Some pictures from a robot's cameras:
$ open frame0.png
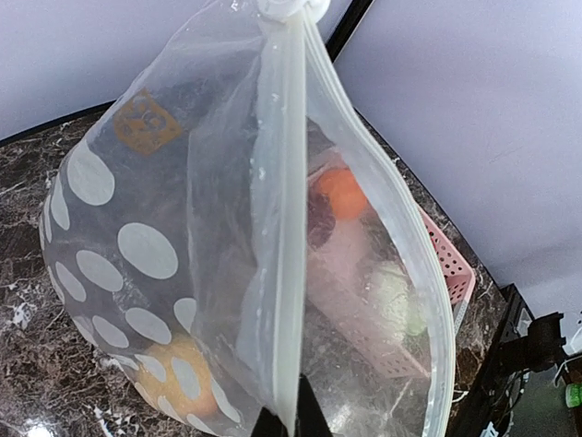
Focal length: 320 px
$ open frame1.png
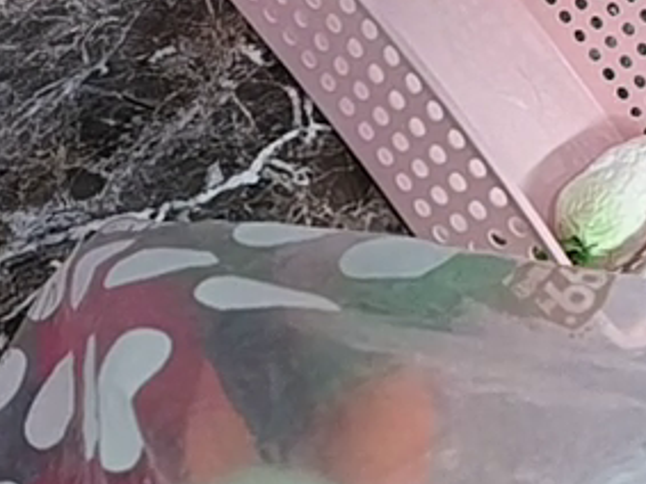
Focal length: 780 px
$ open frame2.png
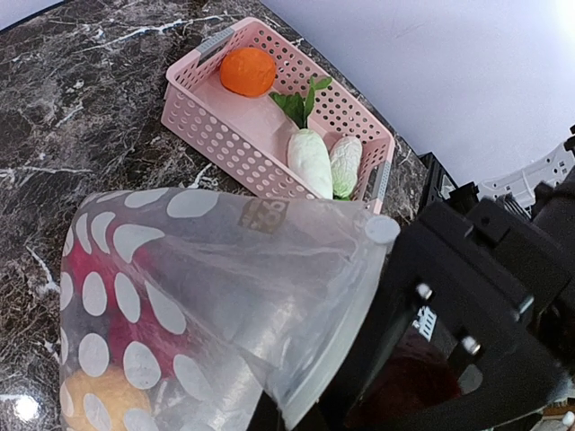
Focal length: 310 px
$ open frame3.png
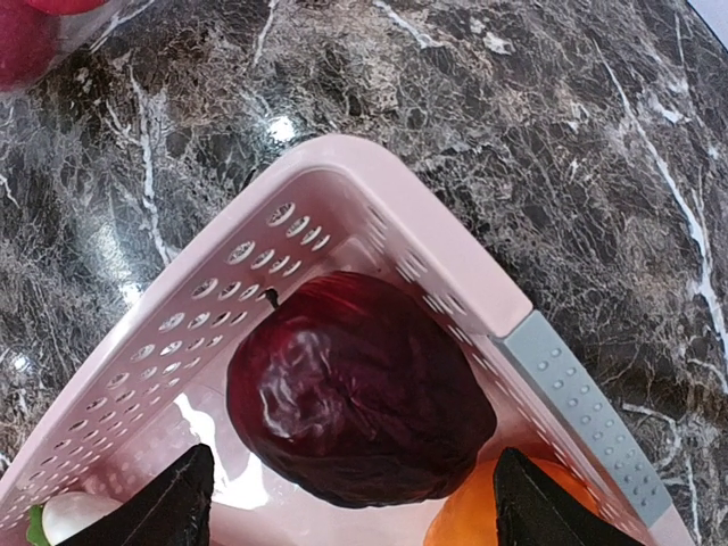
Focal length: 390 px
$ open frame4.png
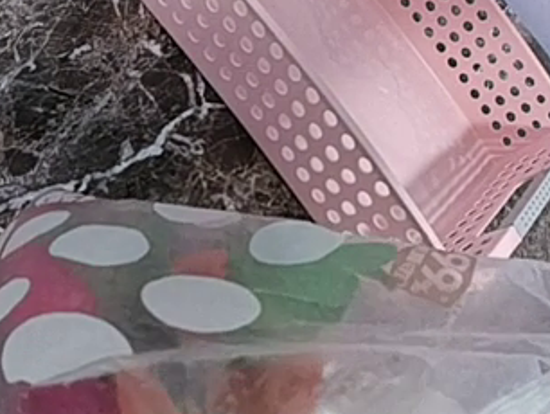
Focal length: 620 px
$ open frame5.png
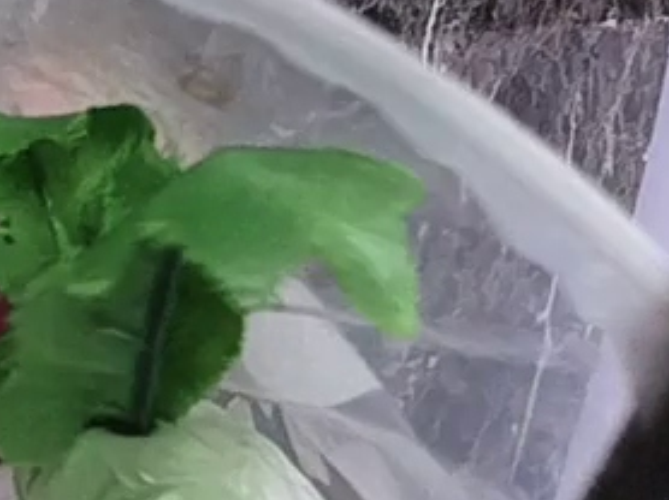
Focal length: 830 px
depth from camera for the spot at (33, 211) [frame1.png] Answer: 313mm
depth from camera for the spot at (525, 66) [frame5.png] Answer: 497mm
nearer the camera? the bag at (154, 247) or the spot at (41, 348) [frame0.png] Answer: the bag at (154, 247)
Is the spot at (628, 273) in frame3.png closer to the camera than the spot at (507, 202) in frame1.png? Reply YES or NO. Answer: YES
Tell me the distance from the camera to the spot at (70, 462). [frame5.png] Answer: 108mm
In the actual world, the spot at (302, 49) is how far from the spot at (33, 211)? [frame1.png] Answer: 148mm
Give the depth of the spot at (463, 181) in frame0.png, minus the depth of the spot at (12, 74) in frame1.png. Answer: 308mm
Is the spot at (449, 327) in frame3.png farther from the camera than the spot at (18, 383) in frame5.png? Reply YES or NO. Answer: YES
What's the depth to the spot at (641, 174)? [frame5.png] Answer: 645mm
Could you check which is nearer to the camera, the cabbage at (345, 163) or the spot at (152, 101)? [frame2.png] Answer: the spot at (152, 101)
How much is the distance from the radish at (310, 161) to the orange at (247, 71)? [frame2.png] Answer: 153mm
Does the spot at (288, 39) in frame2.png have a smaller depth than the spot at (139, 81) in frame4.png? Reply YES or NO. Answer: NO
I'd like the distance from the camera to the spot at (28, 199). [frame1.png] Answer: 313mm
